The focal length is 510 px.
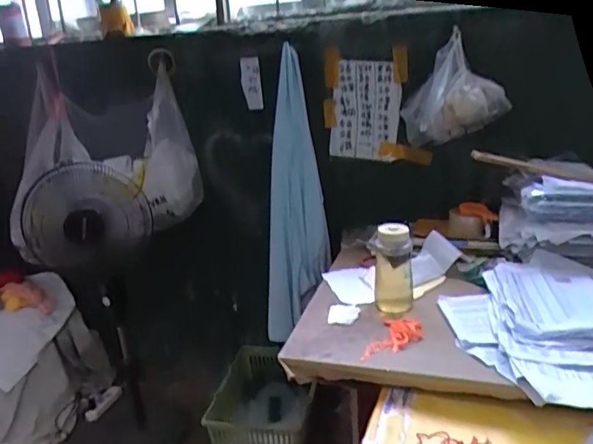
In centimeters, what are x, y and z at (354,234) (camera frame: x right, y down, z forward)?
(18.2, 3.8, 159.9)

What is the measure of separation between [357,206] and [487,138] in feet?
1.530

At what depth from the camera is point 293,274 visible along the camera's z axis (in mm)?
1779

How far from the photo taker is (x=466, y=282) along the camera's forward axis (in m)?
1.252

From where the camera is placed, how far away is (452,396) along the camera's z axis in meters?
0.885

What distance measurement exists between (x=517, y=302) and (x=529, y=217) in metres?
0.324

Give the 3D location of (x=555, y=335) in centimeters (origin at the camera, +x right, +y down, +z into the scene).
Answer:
(48.3, 21.1, 94.1)

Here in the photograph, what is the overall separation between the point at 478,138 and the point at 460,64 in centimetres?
22.4

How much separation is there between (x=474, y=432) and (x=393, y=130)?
102.4 centimetres

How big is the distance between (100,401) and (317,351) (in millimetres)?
1213

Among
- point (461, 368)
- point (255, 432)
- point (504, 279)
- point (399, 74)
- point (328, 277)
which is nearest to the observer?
point (461, 368)

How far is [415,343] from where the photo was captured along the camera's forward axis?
3.186ft

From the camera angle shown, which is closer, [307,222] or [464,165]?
[464,165]

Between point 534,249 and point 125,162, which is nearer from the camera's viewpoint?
point 534,249

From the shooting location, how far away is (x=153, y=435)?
5.526ft

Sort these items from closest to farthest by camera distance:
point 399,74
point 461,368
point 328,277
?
point 461,368 < point 328,277 < point 399,74

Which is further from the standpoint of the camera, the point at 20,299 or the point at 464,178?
the point at 20,299

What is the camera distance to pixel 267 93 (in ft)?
5.757

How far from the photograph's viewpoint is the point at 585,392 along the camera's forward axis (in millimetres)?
805

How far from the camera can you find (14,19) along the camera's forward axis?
1467 millimetres

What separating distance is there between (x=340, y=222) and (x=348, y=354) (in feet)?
2.777

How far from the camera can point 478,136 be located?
150.9 centimetres

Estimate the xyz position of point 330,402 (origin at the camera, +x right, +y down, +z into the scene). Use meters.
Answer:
(0.111, 0.589, 1.644)
